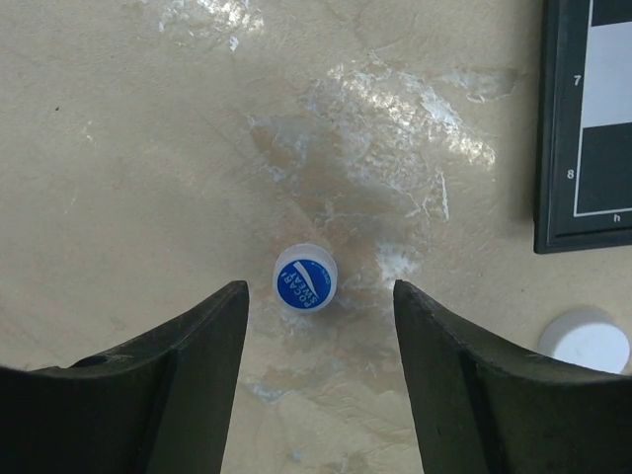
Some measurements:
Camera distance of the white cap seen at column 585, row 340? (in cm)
Approximately 19.0 cm.
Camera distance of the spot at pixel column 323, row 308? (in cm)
Approximately 19.6 cm.
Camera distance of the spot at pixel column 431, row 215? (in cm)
Approximately 18.1 cm.
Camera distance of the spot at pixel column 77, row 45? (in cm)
Approximately 16.1 cm.
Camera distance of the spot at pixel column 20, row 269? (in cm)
Approximately 19.2 cm.
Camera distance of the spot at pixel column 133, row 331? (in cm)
Approximately 20.2 cm.
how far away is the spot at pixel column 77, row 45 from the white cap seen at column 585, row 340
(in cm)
Approximately 26.8 cm.
